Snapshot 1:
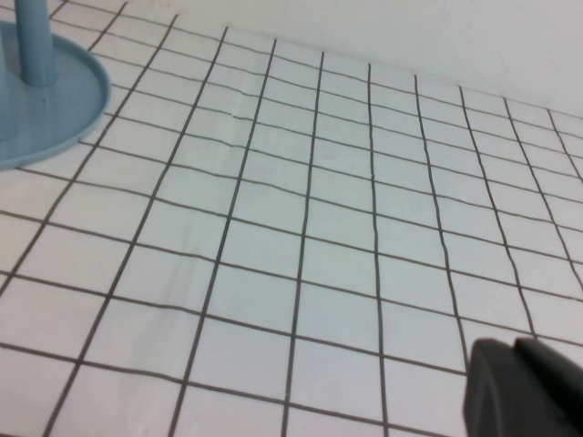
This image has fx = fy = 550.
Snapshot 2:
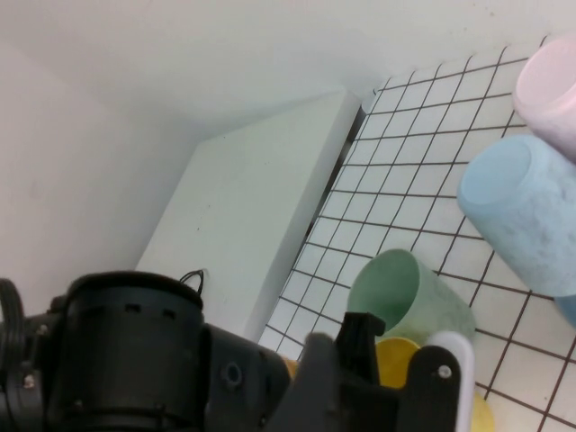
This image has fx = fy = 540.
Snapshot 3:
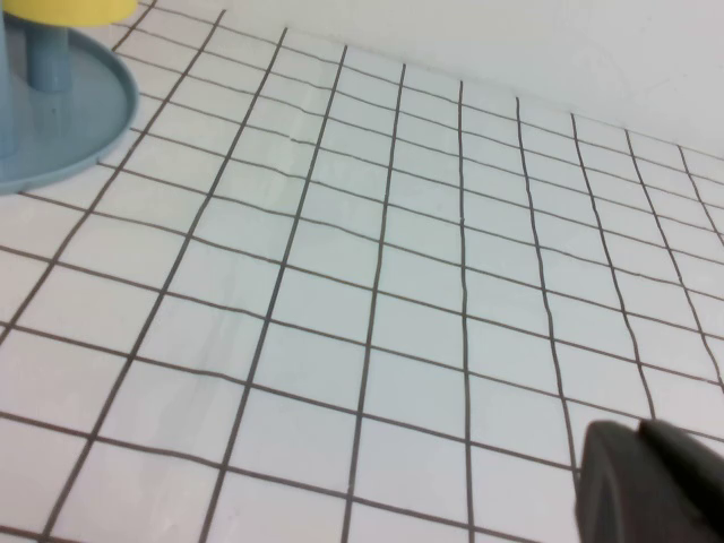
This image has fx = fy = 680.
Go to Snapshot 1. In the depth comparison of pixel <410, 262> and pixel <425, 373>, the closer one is pixel <425, 373>.
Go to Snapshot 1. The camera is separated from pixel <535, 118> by 545 millimeters.
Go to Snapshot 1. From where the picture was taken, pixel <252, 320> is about 296 millimeters away.
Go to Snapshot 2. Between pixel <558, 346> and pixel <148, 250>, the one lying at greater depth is pixel <148, 250>.
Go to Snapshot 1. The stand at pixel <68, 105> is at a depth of 381 millimeters.
